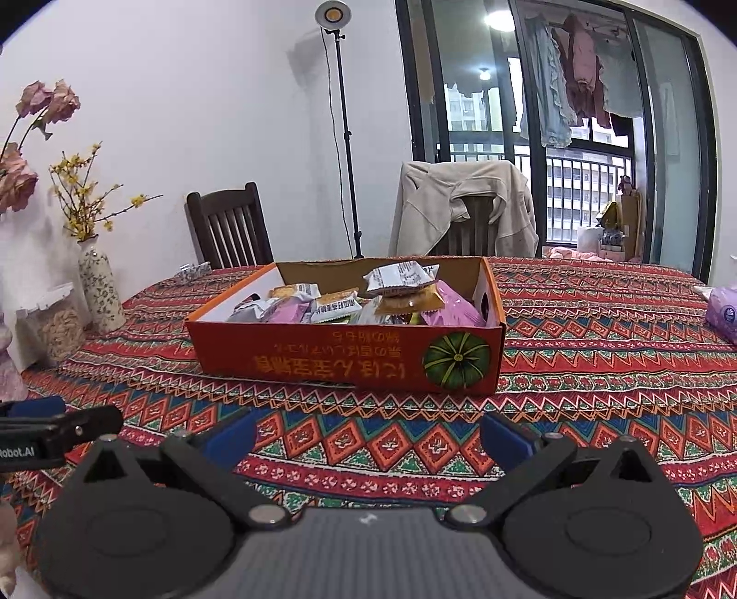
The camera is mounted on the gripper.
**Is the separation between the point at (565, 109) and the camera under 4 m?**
Yes

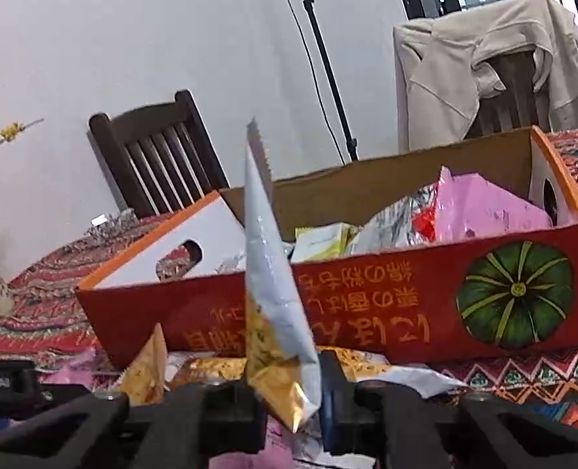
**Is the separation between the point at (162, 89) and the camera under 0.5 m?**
No

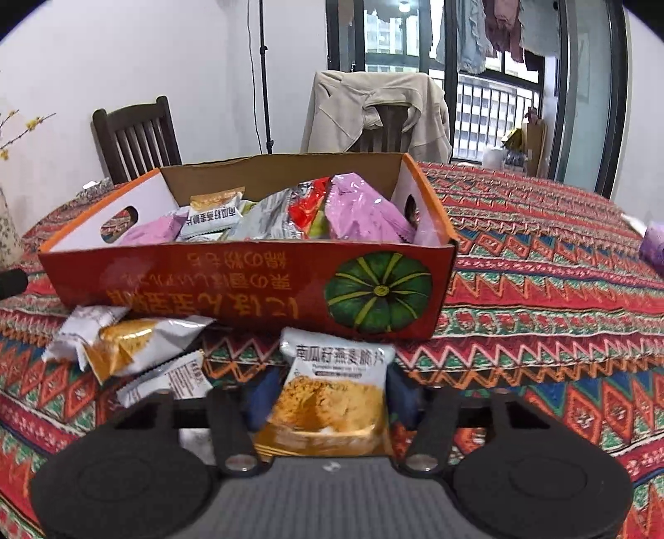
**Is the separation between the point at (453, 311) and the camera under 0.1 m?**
No

